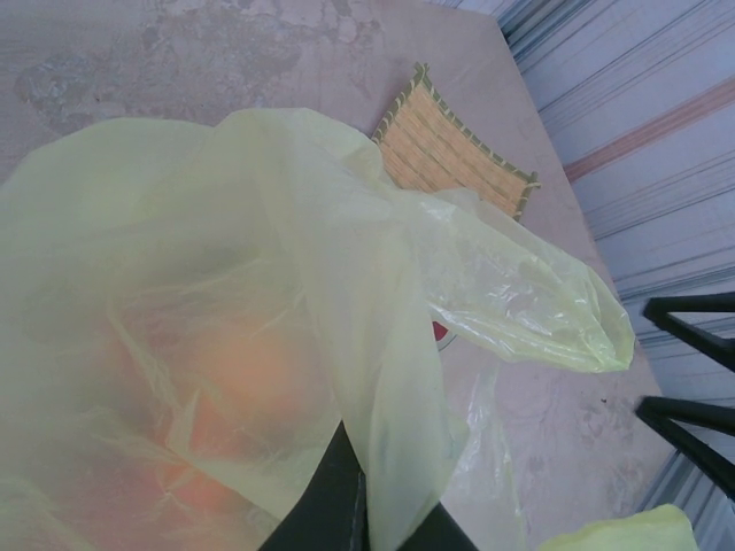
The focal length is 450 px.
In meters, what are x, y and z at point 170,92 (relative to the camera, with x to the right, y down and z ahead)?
(-0.155, -0.145, 0.358)

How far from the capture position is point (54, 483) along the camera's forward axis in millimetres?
235

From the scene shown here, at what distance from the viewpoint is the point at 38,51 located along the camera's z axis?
1.019ft

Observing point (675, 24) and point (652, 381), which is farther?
point (652, 381)

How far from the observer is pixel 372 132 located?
0.474 m

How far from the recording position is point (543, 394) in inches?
19.78

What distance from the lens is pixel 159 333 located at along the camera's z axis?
27.1 cm

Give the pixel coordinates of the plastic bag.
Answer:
(230, 286)

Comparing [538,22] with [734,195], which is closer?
[734,195]

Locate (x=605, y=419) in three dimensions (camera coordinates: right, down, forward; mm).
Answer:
(304, 184, 555)

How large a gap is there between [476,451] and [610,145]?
52.8 centimetres

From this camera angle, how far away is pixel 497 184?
555mm

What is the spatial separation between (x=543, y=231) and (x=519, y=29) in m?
0.360

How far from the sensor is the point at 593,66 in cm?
67.3

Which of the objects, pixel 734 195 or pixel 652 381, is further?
pixel 652 381

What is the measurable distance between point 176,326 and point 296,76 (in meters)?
0.284

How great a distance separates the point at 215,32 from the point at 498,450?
18.70 inches

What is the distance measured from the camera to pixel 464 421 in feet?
1.335
